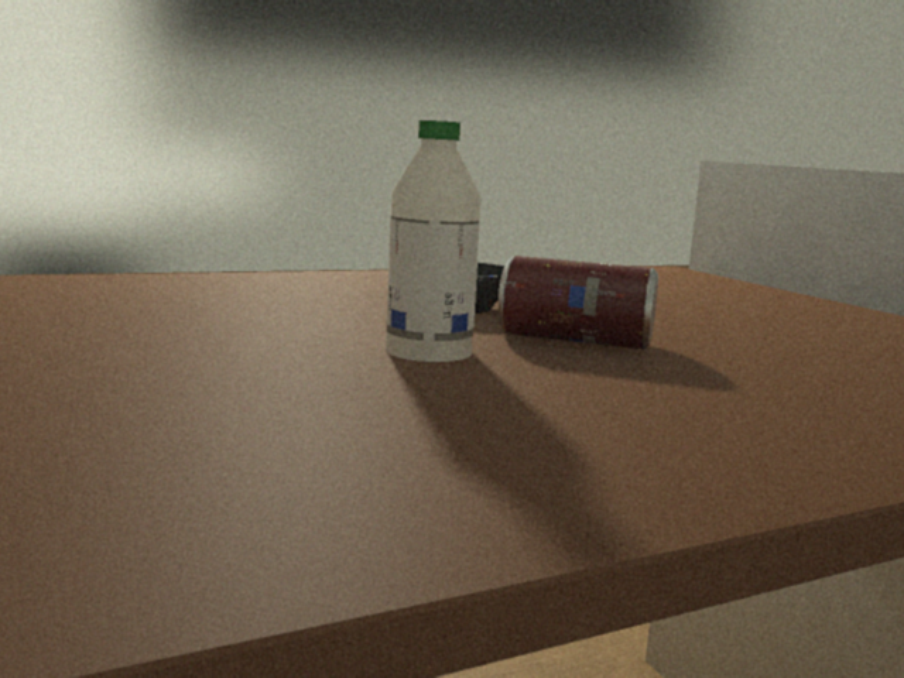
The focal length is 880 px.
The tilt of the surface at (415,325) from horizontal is 90 deg.
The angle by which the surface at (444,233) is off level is 90 deg.
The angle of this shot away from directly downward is 78 deg.
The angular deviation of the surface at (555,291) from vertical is 20 deg.
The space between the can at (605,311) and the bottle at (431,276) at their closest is 1.7 in.
